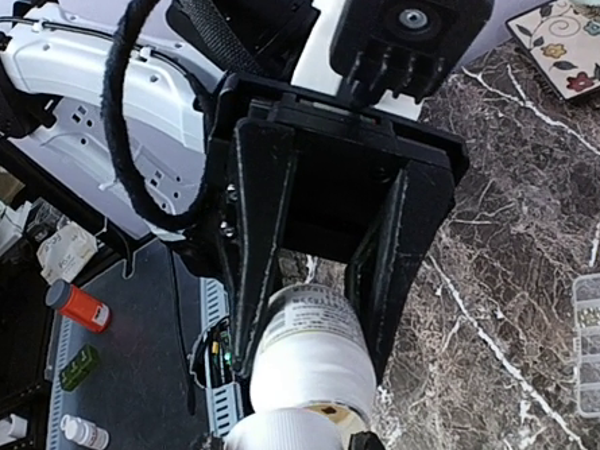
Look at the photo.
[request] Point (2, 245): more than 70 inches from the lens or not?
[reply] No
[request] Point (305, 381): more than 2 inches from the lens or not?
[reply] Yes
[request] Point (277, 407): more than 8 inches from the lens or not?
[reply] No
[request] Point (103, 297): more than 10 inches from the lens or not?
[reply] Yes
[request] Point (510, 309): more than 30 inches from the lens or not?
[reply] No
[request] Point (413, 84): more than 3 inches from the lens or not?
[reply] Yes
